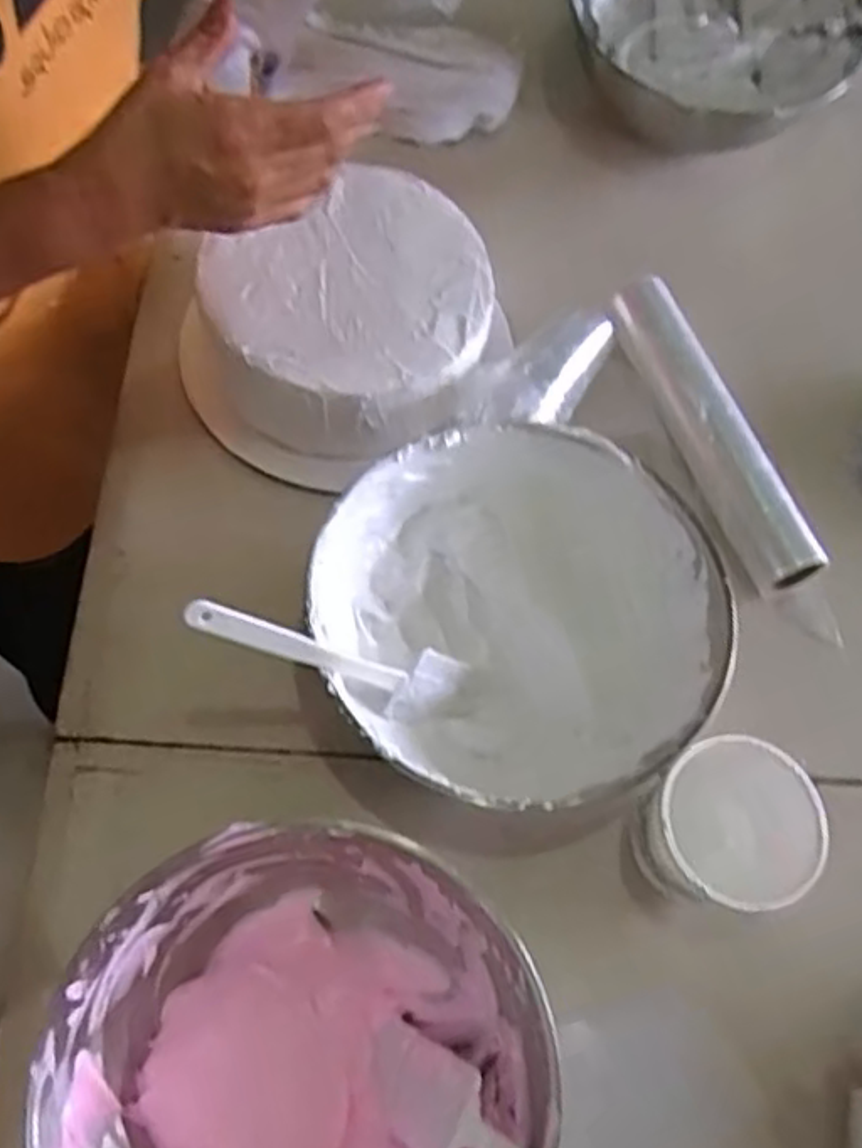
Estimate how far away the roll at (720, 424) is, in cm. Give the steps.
Endpoints: (624, 288), (800, 584)
True size ≈ 23.8 cm
Apparent size = √((800 - 624)² + (584 - 288)²) = 344 px
Focal length ≈ 950 px
Depth = focal length × true size / apparent size = 950 × 23.8 / 344 = 65.7 cm
